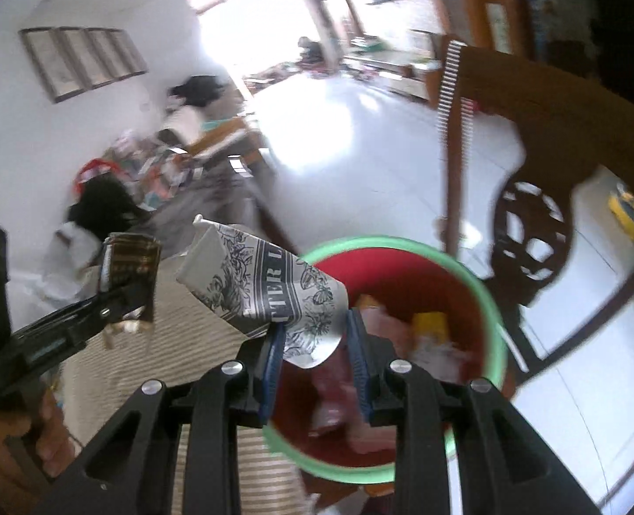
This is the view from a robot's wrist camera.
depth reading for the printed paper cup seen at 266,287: 0.10 m
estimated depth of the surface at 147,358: 0.37 m
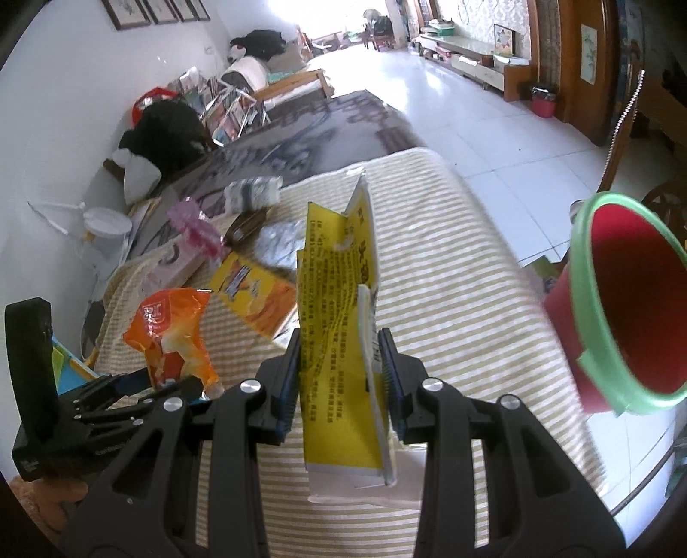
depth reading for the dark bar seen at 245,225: 0.35 m
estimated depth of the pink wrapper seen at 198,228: 0.34 m
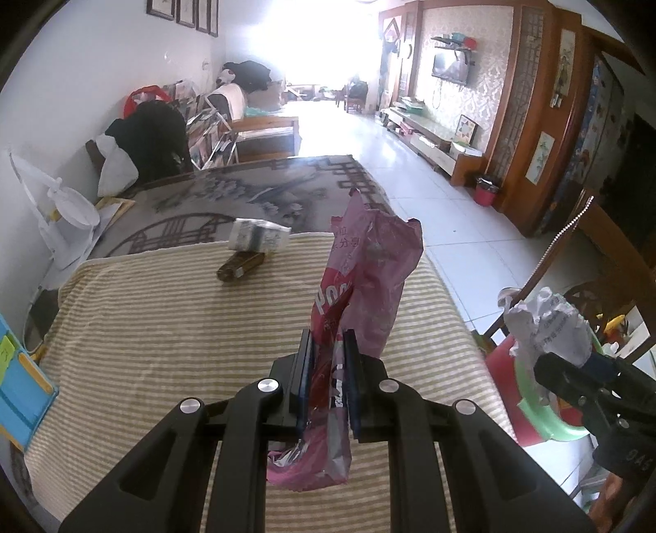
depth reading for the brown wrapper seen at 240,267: 0.34 m
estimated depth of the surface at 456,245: 1.59 m
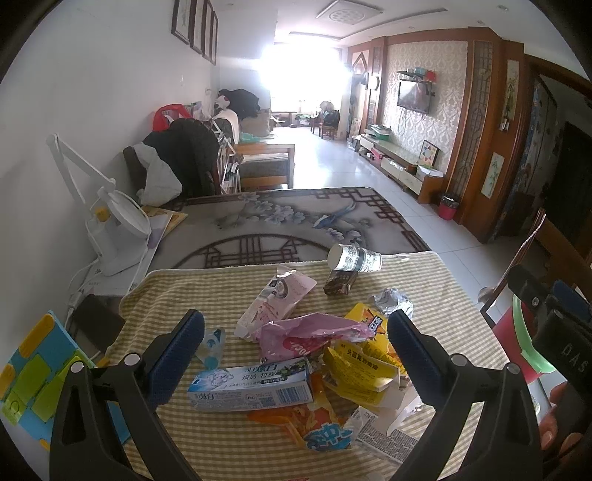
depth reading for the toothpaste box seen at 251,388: 0.21 m
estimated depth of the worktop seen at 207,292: 0.40 m
